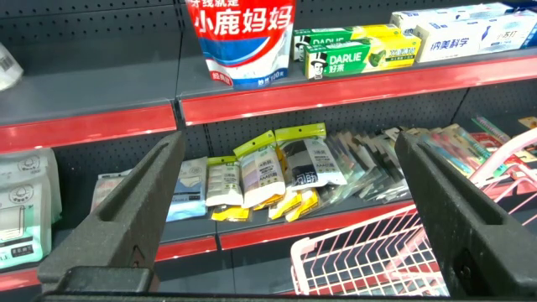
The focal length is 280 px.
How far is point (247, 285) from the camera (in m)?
1.019
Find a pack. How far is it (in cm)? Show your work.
Pixel: (243, 28)
Edge pixels: (200, 44), (290, 44)
Size in pixels = 290 - 200 = 90 px
True size ≈ 13.1 cm
Depth = focal length × true size / size in pixels = 280 × 13.1 / 90 = 40.8 cm
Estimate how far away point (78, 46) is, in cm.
58.4
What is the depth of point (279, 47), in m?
0.405
